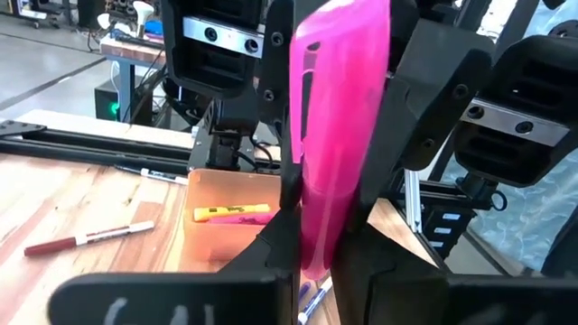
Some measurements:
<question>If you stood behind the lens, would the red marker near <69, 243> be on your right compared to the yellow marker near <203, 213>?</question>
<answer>No.</answer>
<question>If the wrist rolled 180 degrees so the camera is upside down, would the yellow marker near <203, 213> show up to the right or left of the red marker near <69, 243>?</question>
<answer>Left.</answer>
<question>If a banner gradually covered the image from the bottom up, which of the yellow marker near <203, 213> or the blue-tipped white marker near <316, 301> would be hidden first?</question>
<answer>The blue-tipped white marker.</answer>
